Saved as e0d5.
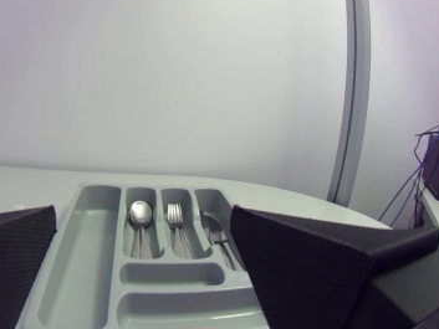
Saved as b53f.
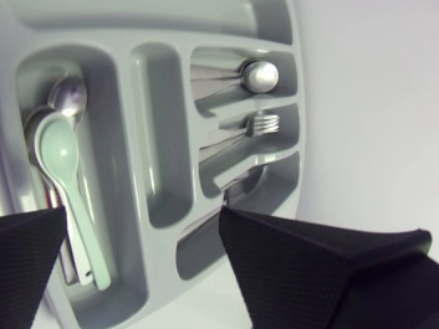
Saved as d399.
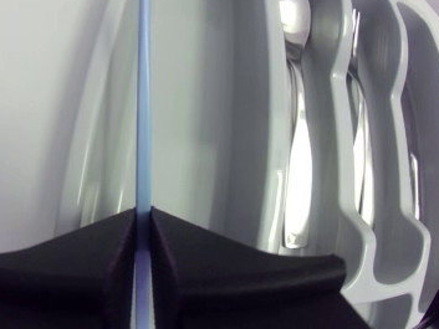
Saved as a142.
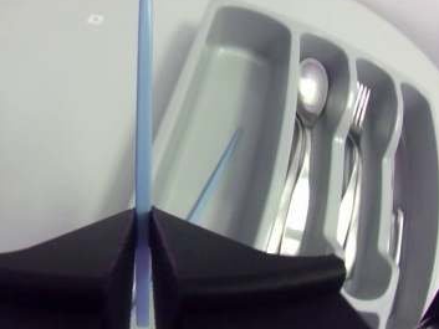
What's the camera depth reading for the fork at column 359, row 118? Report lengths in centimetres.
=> 27.7 cm.
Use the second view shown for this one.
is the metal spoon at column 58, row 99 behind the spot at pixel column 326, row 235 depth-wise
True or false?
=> True.
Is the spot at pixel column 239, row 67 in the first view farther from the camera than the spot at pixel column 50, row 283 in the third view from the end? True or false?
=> True.
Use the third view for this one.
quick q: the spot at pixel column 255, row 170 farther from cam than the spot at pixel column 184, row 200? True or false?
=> False.
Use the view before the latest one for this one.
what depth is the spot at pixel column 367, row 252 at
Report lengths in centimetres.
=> 13.3 cm.
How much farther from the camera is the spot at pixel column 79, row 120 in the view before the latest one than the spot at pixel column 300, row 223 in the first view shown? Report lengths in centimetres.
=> 2.1 cm.
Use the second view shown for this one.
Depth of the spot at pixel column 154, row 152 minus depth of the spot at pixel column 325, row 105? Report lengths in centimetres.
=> -40.5 cm.
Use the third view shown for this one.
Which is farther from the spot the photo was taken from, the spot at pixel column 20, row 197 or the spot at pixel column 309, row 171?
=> The spot at pixel column 309, row 171.
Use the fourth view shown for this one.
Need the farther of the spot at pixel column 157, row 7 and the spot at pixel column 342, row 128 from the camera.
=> The spot at pixel column 157, row 7.
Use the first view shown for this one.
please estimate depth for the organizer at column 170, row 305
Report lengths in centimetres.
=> 28.8 cm.
